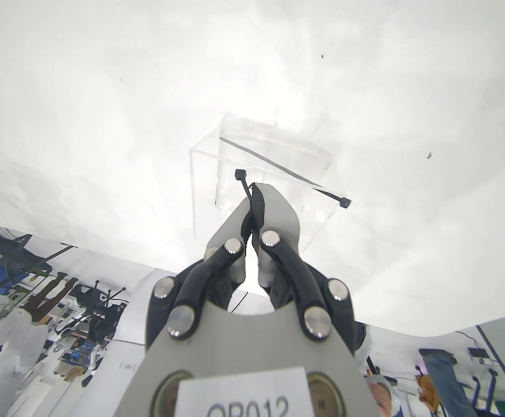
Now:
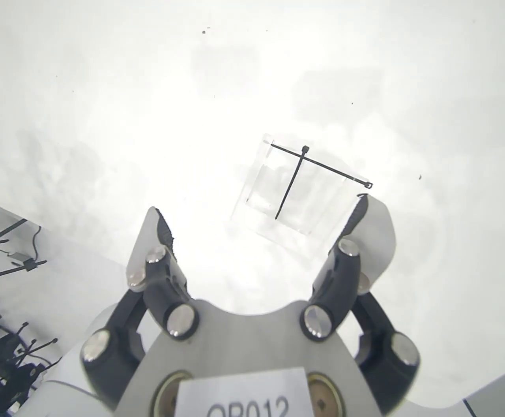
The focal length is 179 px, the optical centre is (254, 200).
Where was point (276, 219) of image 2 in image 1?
hidden
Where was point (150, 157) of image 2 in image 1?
[94, 169]
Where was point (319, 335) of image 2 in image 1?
on the gripper
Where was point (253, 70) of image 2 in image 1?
[152, 24]
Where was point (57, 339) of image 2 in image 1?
[124, 287]
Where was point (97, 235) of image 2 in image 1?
[94, 241]
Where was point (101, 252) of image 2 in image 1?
[106, 253]
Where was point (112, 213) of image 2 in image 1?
[94, 224]
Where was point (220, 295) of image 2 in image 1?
hidden
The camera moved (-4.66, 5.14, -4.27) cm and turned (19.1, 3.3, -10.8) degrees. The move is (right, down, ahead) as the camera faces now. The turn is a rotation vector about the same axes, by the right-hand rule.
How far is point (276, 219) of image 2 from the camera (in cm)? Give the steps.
Same point in image 1: hidden, so can't triangulate
Estimated depth ≈ 21.3 cm
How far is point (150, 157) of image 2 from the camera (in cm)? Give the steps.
Same point in image 1: (94, 169)
Lens distortion: too large to triangulate
Estimated depth ≈ 22.9 cm
